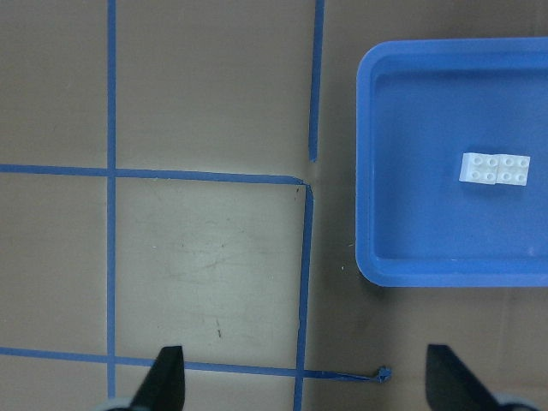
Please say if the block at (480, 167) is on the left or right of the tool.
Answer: right
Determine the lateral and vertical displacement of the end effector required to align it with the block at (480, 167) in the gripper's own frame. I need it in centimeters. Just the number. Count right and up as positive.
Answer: +21.0, +6.9
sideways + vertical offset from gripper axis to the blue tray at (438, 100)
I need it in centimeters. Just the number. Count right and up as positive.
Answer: +16.9, +14.4
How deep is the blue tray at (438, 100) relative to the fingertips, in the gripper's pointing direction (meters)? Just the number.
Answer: 0.310
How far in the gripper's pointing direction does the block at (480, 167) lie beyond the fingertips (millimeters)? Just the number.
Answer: 288
